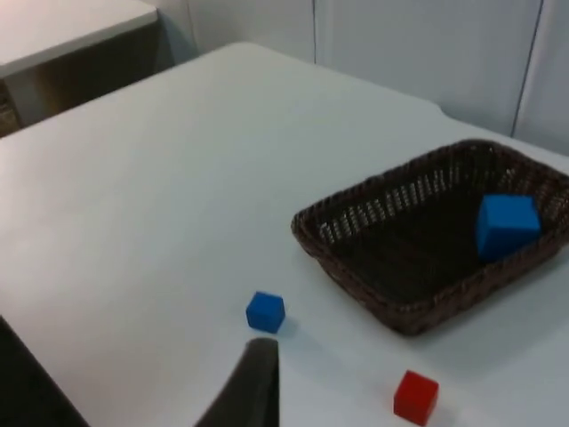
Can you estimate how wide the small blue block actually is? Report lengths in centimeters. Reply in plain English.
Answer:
To grasp the small blue block, the gripper must open about 4.3 centimetres.
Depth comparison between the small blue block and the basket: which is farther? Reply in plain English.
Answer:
Between the small blue block and the basket, the object deeper in the scene is the basket.
